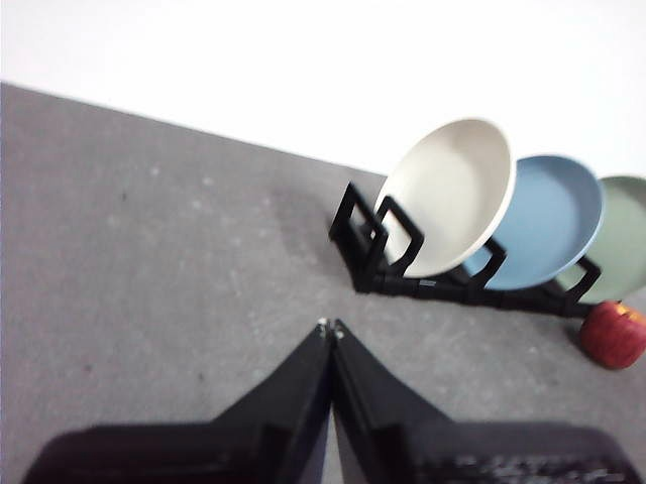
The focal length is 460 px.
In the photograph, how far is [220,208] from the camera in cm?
54.9

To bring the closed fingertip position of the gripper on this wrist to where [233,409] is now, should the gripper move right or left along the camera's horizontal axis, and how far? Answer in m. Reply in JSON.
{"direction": "left", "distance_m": 0.018}

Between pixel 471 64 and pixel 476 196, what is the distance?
0.431 meters

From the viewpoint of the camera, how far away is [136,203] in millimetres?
492

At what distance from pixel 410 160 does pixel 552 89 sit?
19.85 inches

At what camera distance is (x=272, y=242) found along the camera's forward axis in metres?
0.524

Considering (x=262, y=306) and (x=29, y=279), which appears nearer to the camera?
(x=29, y=279)

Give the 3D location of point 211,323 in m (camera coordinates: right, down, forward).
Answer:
(-0.097, 0.066, 0.376)

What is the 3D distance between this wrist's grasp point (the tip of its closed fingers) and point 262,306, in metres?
0.293

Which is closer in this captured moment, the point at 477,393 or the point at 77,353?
the point at 77,353

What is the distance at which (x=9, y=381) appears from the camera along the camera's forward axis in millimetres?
274

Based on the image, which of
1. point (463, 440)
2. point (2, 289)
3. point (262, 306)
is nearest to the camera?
point (463, 440)

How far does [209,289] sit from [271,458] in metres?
0.365

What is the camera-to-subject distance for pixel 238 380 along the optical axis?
33.5 centimetres

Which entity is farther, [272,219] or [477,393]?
[272,219]

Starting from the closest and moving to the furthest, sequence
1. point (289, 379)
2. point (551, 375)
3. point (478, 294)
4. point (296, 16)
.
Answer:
point (289, 379) < point (551, 375) < point (478, 294) < point (296, 16)

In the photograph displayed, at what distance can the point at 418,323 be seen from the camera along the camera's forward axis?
1.594ft

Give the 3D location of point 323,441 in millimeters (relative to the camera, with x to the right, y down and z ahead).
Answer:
(-2, 48, 112)

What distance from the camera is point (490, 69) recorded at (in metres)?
0.853

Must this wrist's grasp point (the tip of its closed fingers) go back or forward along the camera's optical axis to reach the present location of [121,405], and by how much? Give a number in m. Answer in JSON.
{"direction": "forward", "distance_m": 0.153}

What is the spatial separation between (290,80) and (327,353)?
0.710 m

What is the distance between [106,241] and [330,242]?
10.12 inches

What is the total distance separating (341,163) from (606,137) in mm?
624

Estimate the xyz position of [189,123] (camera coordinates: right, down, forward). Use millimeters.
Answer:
(-227, -193, 741)

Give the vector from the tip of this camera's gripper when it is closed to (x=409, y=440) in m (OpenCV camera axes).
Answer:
(0.009, -0.003, -0.078)

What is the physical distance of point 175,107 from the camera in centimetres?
72.2

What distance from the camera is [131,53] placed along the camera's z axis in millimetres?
664
